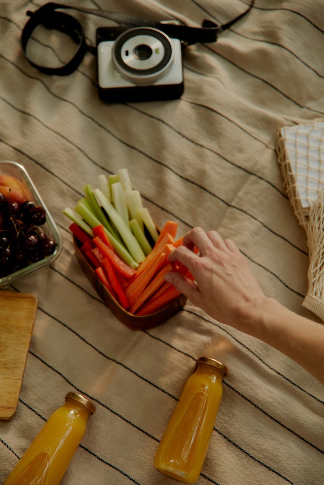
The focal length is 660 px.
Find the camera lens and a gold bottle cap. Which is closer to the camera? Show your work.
Camera lens: at (143, 54), depth ≈ 94.3 cm
Gold bottle cap: at (213, 364), depth ≈ 79.0 cm
Depths: 79.0 < 94.3
Closer: gold bottle cap
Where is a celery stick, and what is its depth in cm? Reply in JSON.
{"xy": [120, 227], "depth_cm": 84.8}
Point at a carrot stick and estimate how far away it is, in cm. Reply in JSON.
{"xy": [144, 279], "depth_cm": 81.8}
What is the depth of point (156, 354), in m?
0.85
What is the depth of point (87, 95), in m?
0.97
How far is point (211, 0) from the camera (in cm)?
101.1
